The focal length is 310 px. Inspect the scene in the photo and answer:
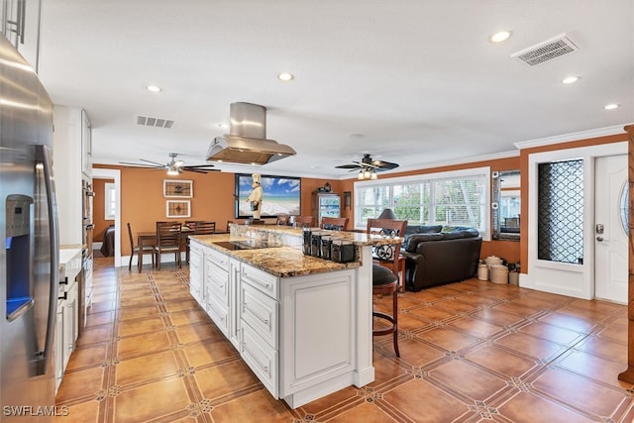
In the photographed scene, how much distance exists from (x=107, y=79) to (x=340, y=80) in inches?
76.7

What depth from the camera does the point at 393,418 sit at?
1.84 m

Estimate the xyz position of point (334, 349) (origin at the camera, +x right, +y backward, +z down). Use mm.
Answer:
(117, -2068, 933)

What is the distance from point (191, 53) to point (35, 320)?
1.84m

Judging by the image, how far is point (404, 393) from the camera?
209cm

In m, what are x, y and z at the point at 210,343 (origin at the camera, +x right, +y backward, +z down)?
(-1.00, -2.87, 1.24)

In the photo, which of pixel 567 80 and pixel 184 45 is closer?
pixel 184 45

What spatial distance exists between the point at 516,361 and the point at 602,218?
3.05 m

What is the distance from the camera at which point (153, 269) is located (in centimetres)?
615

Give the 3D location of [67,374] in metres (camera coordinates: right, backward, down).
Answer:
(-1.87, -2.29, 1.22)

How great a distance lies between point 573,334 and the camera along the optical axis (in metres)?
3.06

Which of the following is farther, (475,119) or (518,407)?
(475,119)

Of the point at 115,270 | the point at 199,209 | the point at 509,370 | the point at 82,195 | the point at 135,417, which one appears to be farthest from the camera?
the point at 199,209

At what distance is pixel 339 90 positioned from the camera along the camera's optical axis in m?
2.80

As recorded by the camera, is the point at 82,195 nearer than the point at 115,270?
Yes

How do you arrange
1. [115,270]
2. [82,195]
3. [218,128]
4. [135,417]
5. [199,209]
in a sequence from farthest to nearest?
1. [199,209]
2. [115,270]
3. [218,128]
4. [82,195]
5. [135,417]

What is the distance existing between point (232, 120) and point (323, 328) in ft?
7.34

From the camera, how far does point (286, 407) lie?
1.94 m

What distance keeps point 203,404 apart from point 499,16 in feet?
9.67

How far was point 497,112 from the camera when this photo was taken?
340 centimetres

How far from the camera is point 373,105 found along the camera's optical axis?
3.21m

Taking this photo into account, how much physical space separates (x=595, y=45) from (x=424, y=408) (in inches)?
103

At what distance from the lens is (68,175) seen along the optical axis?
3215 mm
